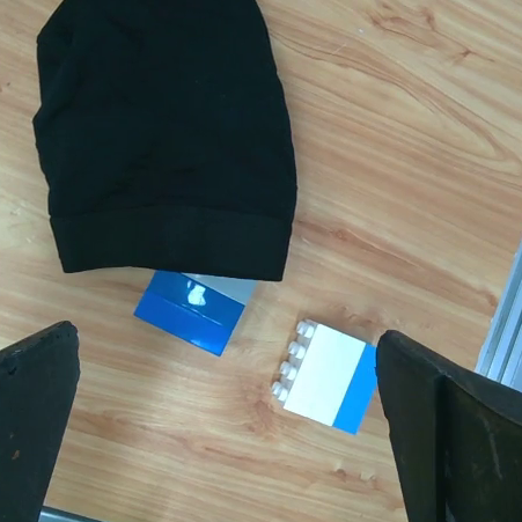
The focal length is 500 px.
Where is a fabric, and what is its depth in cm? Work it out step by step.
Position in the image: (163, 130)
Edges: (37, 140), (291, 140)
Size in pixels = 291 - 37 = 254 px
True size: about 16.4 cm
Distance from the camera = focal length * true size / size in pixels = 500 * 16.4 / 254 = 32.3 cm
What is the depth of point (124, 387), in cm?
35.4
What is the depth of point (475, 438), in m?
0.082
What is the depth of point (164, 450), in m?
0.361
